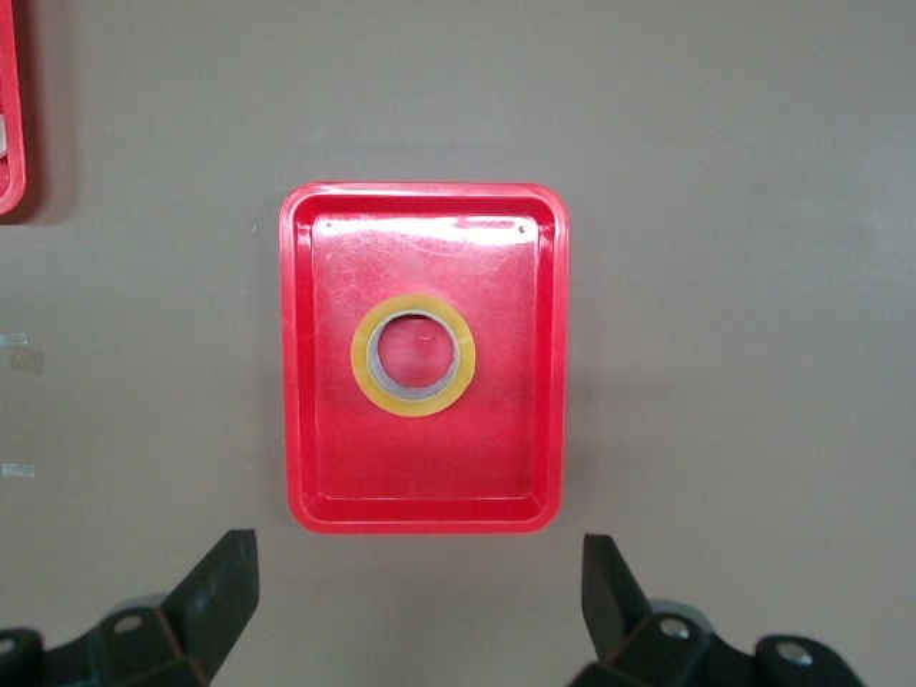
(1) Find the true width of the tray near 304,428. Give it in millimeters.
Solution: About 266 mm.
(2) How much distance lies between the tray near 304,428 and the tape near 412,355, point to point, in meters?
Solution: About 0.126 m.
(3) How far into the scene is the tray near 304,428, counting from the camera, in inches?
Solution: The tray near 304,428 sits about 20.9 in away.
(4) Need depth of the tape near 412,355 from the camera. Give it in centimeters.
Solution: Maybe 54.7 cm.
